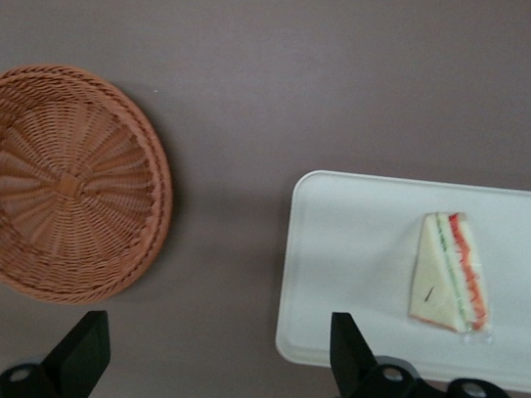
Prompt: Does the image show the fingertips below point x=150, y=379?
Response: No.

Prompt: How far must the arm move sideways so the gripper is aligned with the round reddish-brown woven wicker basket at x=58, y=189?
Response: About 240mm to the left, I think.

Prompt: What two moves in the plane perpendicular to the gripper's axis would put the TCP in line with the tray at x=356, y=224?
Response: You'd move 150mm to the right and 40mm down.

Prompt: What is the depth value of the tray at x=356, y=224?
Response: Somewhere near 489mm.

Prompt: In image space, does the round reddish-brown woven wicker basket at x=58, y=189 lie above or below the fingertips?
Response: In the photo, the round reddish-brown woven wicker basket at x=58, y=189 is above the fingertips.

